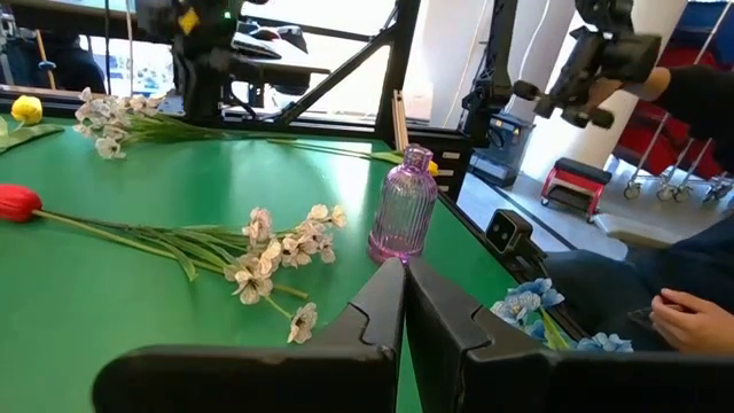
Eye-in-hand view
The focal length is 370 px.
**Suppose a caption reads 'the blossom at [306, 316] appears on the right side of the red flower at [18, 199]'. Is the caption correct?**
yes

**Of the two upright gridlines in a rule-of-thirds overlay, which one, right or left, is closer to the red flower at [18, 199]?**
left

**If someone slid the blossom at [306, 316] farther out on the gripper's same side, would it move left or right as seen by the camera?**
left

